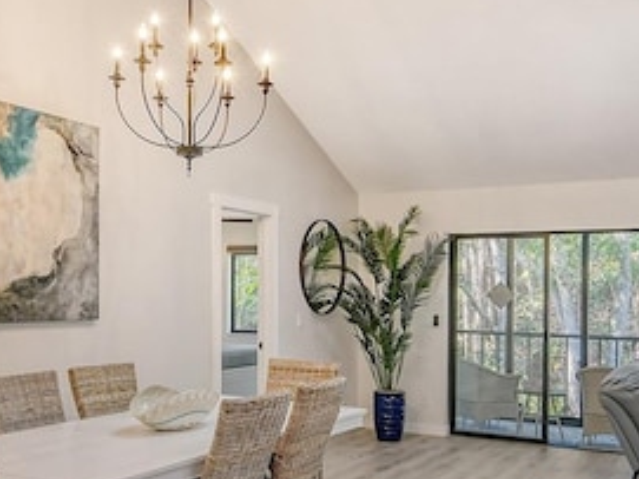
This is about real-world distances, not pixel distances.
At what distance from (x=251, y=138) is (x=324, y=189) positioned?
4.25 feet

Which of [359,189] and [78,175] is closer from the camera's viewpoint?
[78,175]

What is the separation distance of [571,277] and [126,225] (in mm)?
4067

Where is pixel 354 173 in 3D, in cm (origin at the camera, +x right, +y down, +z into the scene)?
(31, -59, 781)

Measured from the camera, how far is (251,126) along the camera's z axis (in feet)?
21.3

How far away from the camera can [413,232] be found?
309 inches

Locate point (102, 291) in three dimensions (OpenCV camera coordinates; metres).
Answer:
(-1.30, 0.31, 4.79)

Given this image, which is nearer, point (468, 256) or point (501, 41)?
point (501, 41)

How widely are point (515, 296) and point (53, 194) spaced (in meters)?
4.53

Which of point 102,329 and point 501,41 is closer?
point 102,329

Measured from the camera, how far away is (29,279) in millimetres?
4209

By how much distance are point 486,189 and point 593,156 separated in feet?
3.44

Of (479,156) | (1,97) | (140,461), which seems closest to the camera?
(140,461)

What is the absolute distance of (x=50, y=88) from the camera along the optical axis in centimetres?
447

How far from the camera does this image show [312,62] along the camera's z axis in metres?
6.38

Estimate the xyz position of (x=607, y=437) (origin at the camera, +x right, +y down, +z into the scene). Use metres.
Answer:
(2.40, 1.68, 6.89)

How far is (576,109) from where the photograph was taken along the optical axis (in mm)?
6301

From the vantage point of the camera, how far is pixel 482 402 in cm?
745

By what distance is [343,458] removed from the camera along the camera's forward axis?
633 cm

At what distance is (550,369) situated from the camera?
7.23 meters

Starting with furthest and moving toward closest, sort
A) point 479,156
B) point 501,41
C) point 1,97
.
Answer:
point 479,156, point 501,41, point 1,97

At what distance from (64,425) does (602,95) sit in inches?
176

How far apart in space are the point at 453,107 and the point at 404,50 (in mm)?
730
